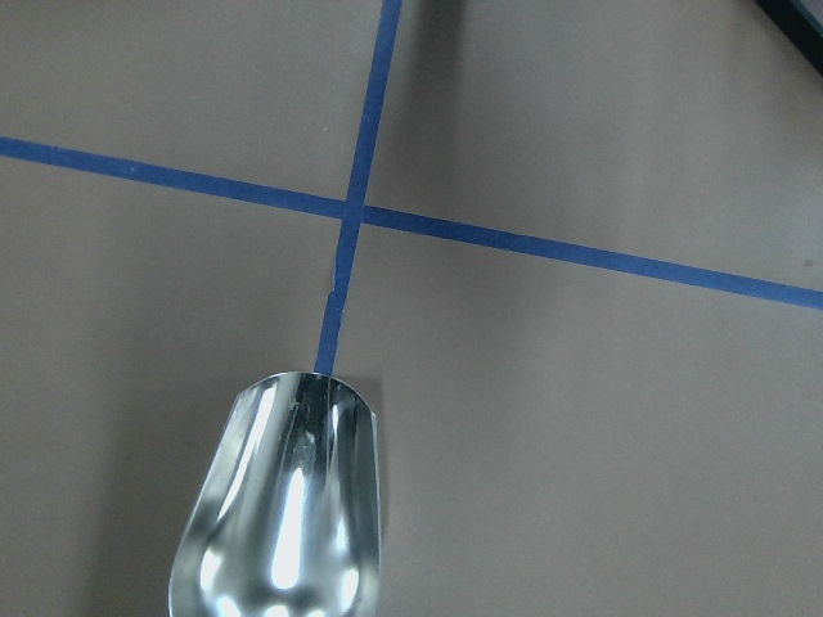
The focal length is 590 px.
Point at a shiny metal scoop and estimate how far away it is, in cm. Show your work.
Pixel: (291, 514)
Opposite edges: (198, 494), (378, 494)
Apparent size = 378 - 198 = 180 px
Physical size: about 8.9 cm
Depth = focal length * physical size / apparent size = 590 * 8.9 / 180 = 29.2 cm
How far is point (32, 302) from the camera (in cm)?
31.1
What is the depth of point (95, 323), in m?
0.31
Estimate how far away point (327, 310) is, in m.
0.32
